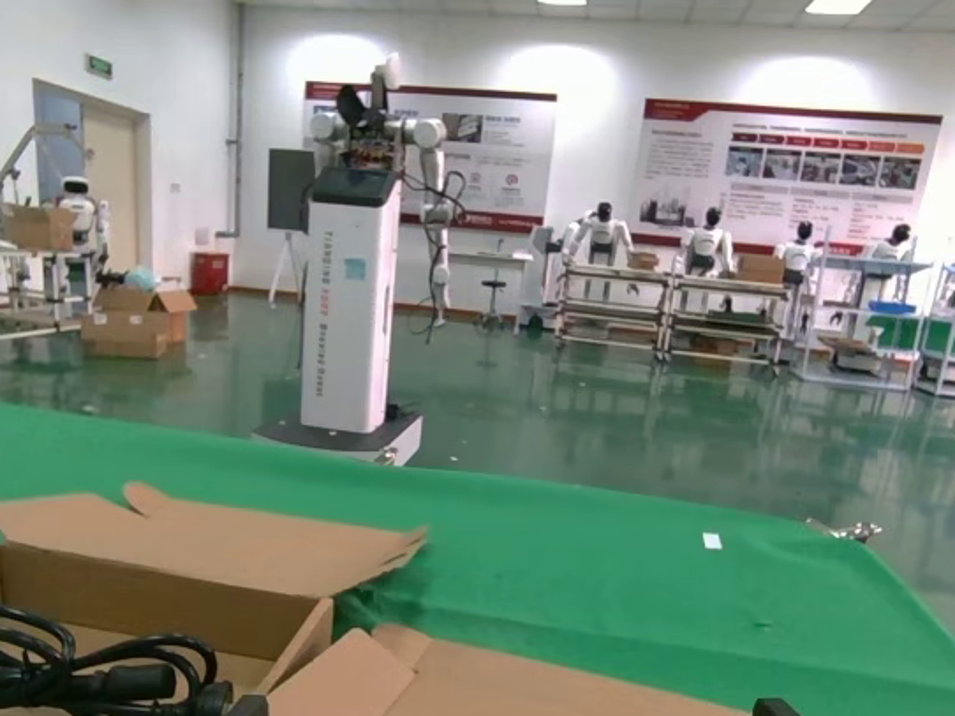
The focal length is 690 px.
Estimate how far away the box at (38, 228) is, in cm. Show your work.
Real size ≈ 45.0 cm
Opposite edges: (5, 227), (73, 231)
Size in the image = √((73 - 5)² + (231 - 227)²) = 68 px
Distance = focal length × real size / size in the image = 690 × 45.0 / 68 = 456.6 cm
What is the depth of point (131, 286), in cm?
496.8
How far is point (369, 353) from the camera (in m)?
2.600
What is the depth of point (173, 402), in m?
3.853
